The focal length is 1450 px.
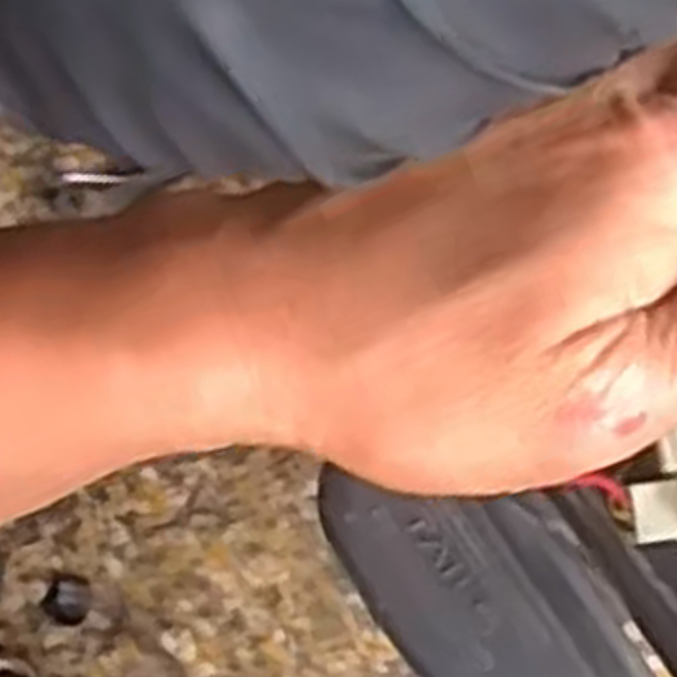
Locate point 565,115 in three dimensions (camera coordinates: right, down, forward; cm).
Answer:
(4.0, -4.0, 26.7)

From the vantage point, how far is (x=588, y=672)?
0.635 metres

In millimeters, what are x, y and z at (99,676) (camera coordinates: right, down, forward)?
(-129, 183, 773)

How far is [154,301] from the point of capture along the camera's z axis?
0.897 ft

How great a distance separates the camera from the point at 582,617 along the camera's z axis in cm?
60.8

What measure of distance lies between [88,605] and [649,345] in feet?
1.890

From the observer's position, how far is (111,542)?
79.8cm

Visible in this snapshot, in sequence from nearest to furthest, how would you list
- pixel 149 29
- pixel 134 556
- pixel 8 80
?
pixel 149 29 → pixel 8 80 → pixel 134 556

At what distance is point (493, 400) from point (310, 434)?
0.114 ft

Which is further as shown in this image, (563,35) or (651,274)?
(651,274)

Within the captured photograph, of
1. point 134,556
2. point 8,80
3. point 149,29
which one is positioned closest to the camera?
point 149,29

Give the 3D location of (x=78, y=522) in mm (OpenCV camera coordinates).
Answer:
(-146, 103, 803)

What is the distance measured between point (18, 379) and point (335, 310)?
0.063 metres

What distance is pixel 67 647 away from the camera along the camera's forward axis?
2.544 feet

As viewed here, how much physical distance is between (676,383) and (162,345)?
0.092 meters

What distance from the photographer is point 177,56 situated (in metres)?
0.206

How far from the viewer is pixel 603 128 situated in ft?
0.861

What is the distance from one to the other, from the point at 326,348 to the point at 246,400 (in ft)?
0.064

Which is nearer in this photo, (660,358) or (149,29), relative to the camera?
(149,29)

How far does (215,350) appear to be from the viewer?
0.877 ft

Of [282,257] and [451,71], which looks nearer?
[451,71]

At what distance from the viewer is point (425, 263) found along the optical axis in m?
0.262

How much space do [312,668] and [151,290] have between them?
0.544 metres
